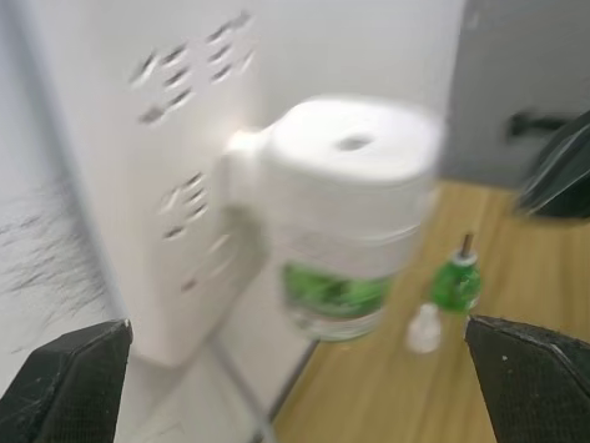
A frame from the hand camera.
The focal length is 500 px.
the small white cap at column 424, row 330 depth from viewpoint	419 mm
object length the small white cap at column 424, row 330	41 mm
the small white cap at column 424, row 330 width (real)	27 mm
